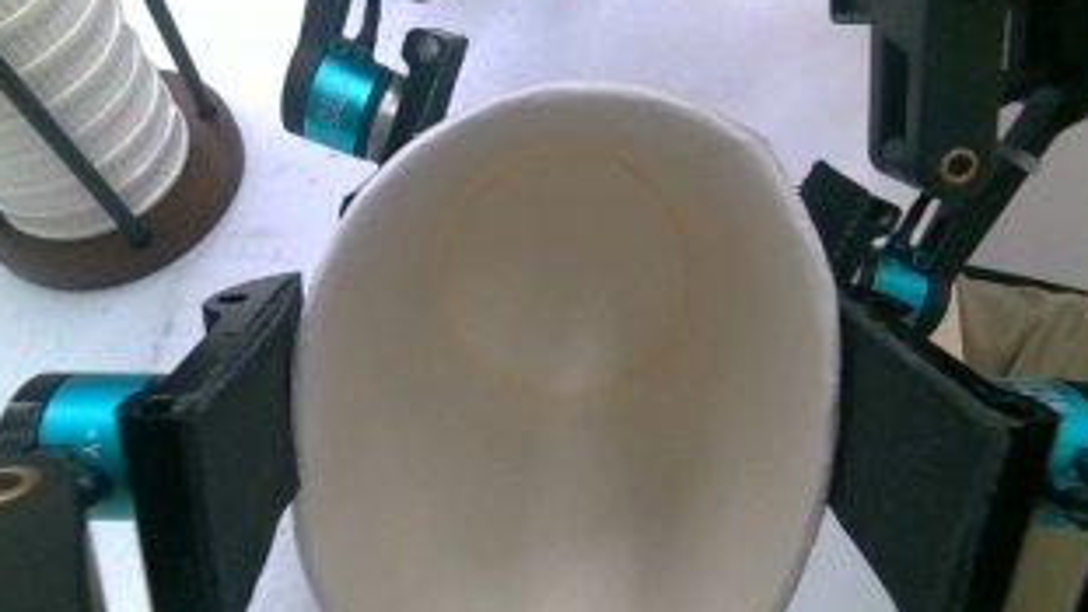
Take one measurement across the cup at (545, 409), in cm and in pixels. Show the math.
Real size ≈ 6.4 cm
Opposite edges: (295, 409), (834, 409)
Size in pixels = 834 − 295 = 539 px
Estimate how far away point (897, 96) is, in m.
0.113
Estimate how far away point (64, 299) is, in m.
0.286
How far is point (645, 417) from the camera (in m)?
0.133
